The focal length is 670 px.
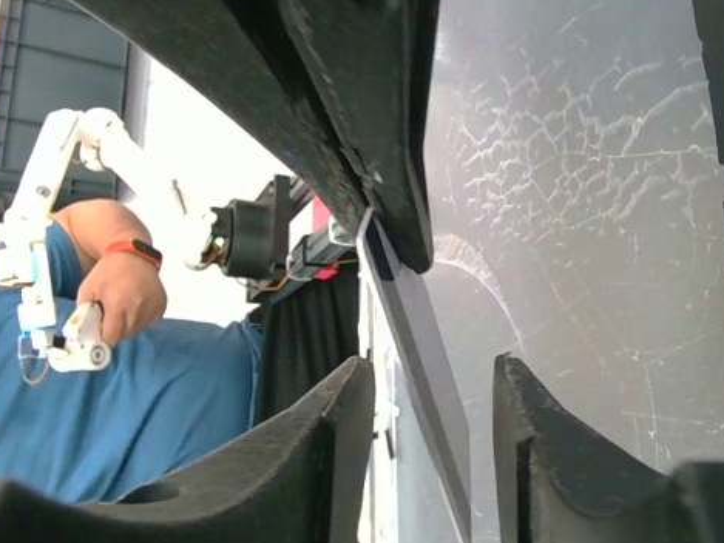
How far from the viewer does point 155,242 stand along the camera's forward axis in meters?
1.01

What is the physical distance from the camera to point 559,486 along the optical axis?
2.70 inches

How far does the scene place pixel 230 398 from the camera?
1.06 meters

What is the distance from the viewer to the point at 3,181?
81.02 inches

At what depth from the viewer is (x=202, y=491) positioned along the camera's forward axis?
2.97 inches

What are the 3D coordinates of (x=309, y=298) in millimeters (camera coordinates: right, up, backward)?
(-71, -39, -969)

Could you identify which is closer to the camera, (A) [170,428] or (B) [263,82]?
(B) [263,82]

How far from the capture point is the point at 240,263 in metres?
0.94

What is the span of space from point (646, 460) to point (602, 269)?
0.374 ft

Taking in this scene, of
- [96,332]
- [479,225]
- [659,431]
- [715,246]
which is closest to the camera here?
[715,246]

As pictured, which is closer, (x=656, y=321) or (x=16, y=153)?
(x=656, y=321)

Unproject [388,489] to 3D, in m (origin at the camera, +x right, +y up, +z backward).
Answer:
(0.026, -0.207, -0.634)

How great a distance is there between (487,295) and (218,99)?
407mm

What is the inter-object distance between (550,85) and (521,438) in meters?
0.41

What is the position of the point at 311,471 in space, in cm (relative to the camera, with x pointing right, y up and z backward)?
(-0.6, -2.6, -8.7)

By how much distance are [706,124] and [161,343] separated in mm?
911

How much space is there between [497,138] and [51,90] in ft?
6.25

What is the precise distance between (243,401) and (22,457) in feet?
0.99

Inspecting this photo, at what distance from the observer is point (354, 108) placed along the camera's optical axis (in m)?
0.12

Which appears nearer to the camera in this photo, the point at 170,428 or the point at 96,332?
the point at 96,332

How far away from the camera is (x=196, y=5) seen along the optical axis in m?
0.10

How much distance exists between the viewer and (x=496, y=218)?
1.651 feet

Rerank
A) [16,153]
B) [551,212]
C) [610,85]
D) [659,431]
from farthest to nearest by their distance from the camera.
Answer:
[16,153] > [551,212] > [610,85] > [659,431]
